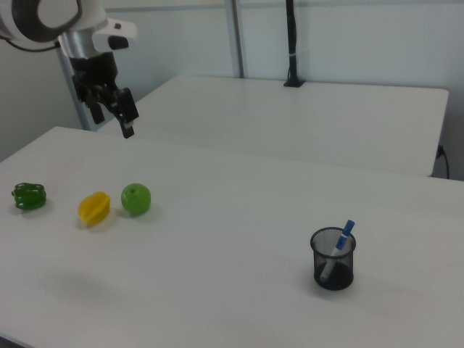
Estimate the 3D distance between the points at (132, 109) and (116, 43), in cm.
12.1
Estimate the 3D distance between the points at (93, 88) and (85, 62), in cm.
7.3
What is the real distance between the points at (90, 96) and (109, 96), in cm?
4.8
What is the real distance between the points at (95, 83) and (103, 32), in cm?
9.5
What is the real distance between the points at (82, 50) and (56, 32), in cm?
8.1
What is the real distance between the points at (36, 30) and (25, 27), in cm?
1.5
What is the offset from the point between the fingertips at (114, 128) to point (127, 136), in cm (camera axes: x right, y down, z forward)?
3.4, 1.9, -3.2
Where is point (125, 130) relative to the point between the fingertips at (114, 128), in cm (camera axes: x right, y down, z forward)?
3.3, 0.7, -4.1
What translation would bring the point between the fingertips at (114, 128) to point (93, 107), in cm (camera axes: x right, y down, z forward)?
-4.0, -4.2, -0.2
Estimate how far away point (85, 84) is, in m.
0.78
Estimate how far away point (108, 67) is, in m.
0.78
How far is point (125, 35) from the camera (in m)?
0.73
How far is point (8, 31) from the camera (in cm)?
63.5
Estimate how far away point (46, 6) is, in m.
0.62
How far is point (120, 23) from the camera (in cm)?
76.5
